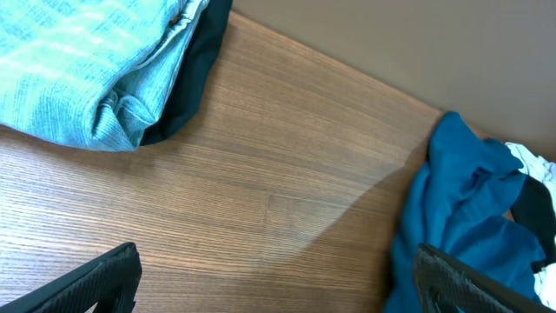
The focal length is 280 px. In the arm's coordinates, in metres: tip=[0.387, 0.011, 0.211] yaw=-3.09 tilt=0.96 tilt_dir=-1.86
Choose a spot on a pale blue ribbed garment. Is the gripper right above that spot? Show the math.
Pale blue ribbed garment: at (91, 52)
Where the gripper would land: (179, 274)
Offset right in the image ≈ -0.103 m
Offset up in the image ≈ 0.158 m
Image right, in the arm's axes = (cos(yaw), sin(yaw)) = (cos(-3.09), sin(-3.09)) = (-0.999, -0.052)
Image up, in the arm's axes = (-sin(yaw), cos(yaw)) = (0.052, -0.999)
Move = offset right * image right + offset up * image up = -0.103 * (-0.999, -0.052) + 0.158 * (0.052, -0.999) = (0.111, -0.152) m
New position = tip + move = (0.387, 0.011) + (0.111, -0.152) = (0.498, -0.141) m
Distance to move = sqrt(0.111^2 + (-0.152)^2) = 0.188 m
Lined up (within 0.02 m)? 0.188 >= 0.02, so no
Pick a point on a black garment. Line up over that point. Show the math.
Black garment: at (203, 48)
Where the gripper would land: (179, 274)
Offset right in the image ≈ -0.013 m (measured in the arm's xy plane; from this camera angle, the point appears right of the landing spot)
Offset up in the image ≈ 0.251 m
Image right, in the arm's axes = (cos(yaw), sin(yaw)) = (cos(-3.09), sin(-3.09)) = (-0.999, -0.052)
Image up, in the arm's axes = (-sin(yaw), cos(yaw)) = (0.052, -0.999)
Move = offset right * image right + offset up * image up = -0.013 * (-0.999, -0.052) + 0.251 * (0.052, -0.999) = (0.026, -0.250) m
New position = tip + move = (0.387, 0.011) + (0.026, -0.250) = (0.413, -0.239) m
Distance to move = sqrt(0.026^2 + (-0.250)^2) = 0.251 m
Lined up before the move (within 0.02 m)? 0.251 >= 0.02, so no
